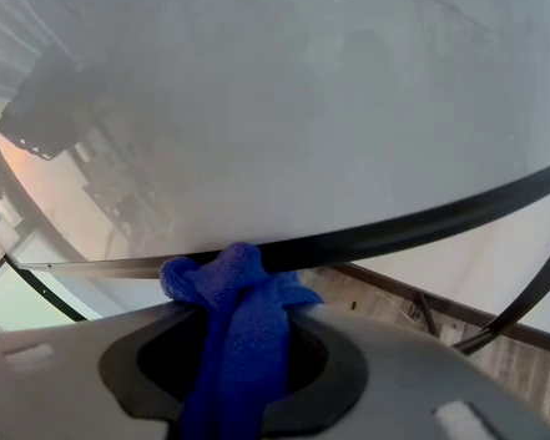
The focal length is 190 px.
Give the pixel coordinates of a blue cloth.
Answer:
(235, 357)

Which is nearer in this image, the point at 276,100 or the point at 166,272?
the point at 276,100

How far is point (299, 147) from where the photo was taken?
0.223 feet

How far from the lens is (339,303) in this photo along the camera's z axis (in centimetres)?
88.3

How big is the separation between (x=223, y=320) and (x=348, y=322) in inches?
2.19

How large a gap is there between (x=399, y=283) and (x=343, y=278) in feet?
0.892

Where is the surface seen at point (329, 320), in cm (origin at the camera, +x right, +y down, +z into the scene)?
(2.5, 4.3, 7.8)

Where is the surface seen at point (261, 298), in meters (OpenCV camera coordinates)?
(-0.005, 0.036, 0.084)

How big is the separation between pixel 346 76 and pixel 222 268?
9.2 centimetres

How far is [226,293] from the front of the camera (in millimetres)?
83

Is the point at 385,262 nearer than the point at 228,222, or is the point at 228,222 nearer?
the point at 228,222

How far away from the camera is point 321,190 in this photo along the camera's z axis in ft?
0.252

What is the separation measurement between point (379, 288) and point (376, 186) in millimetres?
1001

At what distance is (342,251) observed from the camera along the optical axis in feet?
0.291

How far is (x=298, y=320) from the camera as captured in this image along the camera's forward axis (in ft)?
0.261

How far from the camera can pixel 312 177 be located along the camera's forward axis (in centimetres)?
7.4

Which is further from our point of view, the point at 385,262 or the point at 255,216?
the point at 385,262

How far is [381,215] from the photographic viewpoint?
0.080 metres
